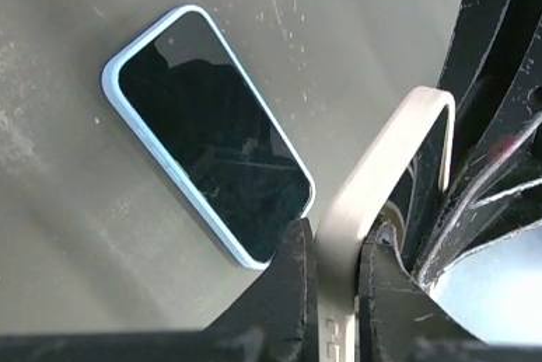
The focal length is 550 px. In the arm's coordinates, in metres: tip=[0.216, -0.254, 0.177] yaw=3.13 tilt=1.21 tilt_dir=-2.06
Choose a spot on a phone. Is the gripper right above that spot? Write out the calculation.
Phone: pixel (178, 86)
Spot straight below the gripper: (74, 231)
Error right in the picture ≈ 0.045 m
Error up in the picture ≈ 0.077 m
Picture right, in the arm's axes = (cos(yaw), sin(yaw)) = (cos(3.13), sin(3.13)) = (-1.000, 0.012)
Picture up, in the arm's axes = (-sin(yaw), cos(yaw)) = (-0.012, -1.000)
Move = error right × picture right + error up × picture up = 0.045 × (-1.000, 0.012) + 0.077 × (-0.012, -1.000) = (-0.046, -0.076) m
Goal = tip + move = (0.216, -0.254) + (-0.046, -0.076) = (0.170, -0.330) m
Length of the move = √((-0.046)² + (-0.076)²) = 0.089 m
Lined up (within 0.02 m)? 0.089 ≥ 0.02, so no
